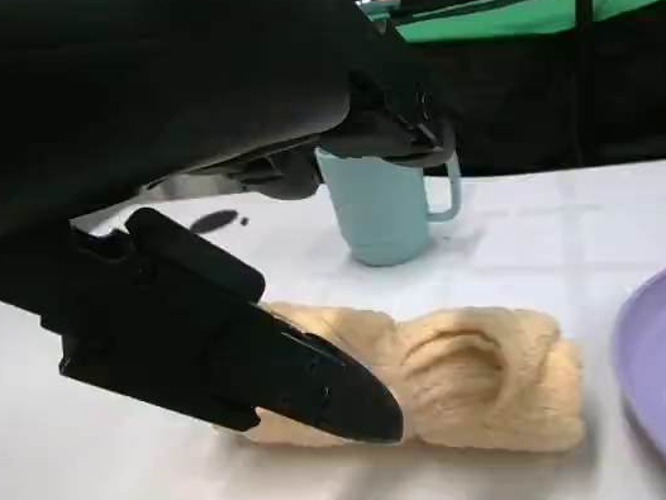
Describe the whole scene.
A black gripper reaches in from the left over a white surface, with its jaws apart. A folded or rolled beige towel lies in front, with a light blue mug behind it and part of a purple dish at the right edge. The background is dark, with a strip of bright green along the top.
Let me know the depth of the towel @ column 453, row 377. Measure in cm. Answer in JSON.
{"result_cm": 20}
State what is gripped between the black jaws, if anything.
Nothing; the jaws are open
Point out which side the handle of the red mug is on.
The mug is light blue, not red, and its handle is on the right side.
